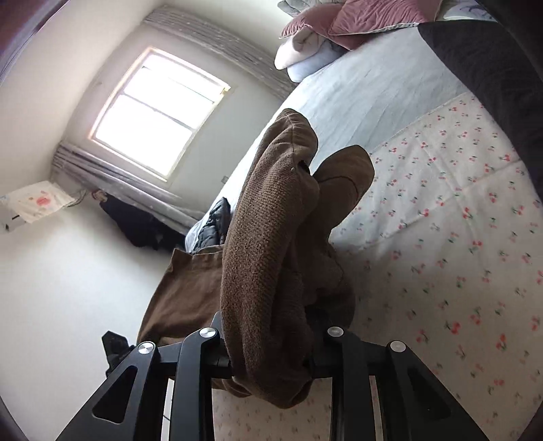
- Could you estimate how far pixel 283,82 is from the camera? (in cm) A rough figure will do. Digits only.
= 192
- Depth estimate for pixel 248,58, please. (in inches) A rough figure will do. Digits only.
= 68
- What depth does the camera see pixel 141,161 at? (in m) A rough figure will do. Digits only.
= 2.05
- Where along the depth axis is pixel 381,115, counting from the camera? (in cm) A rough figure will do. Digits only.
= 36
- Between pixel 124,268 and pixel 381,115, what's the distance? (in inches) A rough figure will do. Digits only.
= 80
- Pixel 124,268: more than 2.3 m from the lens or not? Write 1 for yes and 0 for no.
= 0
